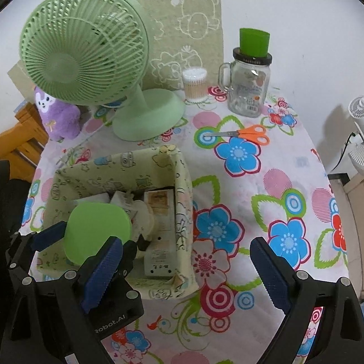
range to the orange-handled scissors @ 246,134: 31 centimetres
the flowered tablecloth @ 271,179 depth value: 26 centimetres
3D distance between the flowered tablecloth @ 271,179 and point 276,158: 5 centimetres
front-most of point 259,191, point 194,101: Point 259,191
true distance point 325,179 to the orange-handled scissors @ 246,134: 18 centimetres
